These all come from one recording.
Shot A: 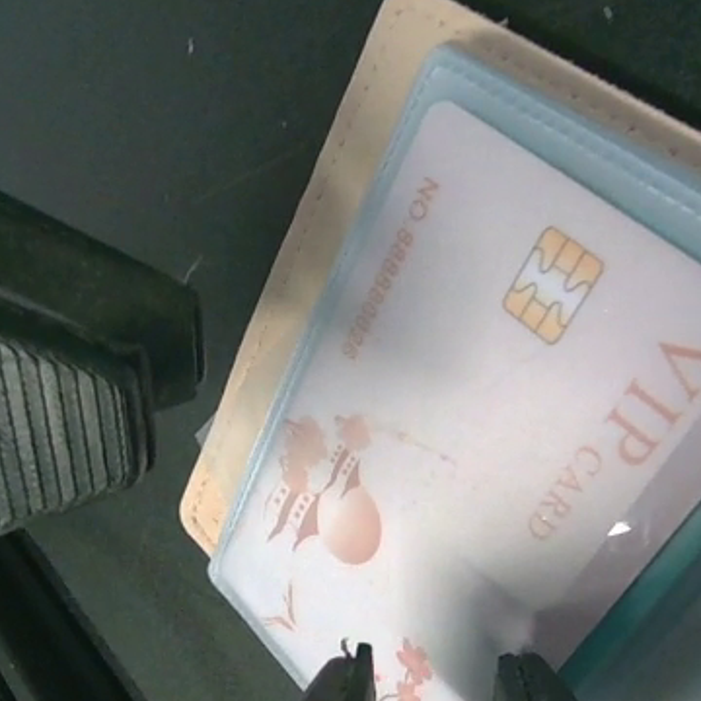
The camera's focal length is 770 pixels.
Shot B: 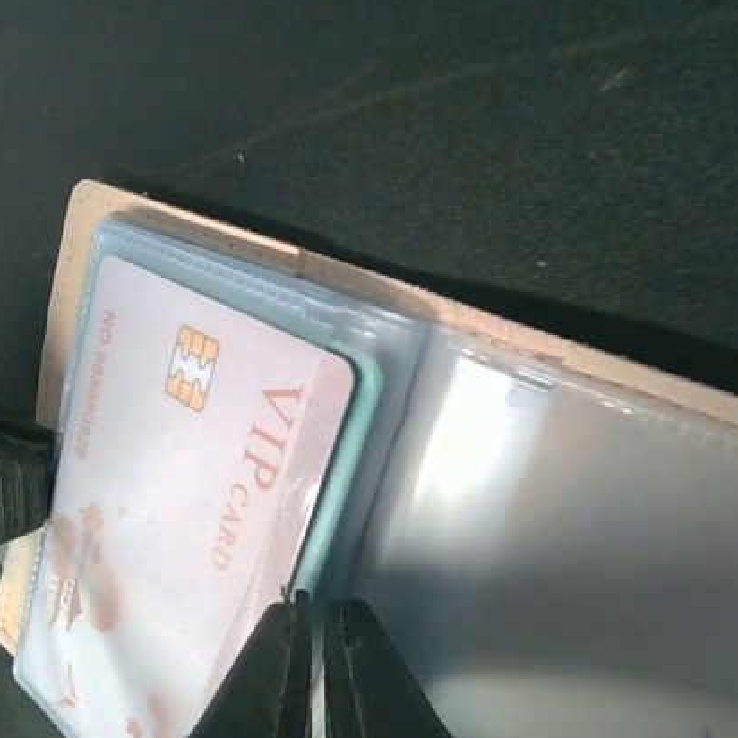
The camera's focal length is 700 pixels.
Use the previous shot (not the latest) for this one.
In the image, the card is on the right.
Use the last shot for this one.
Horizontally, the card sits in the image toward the left.
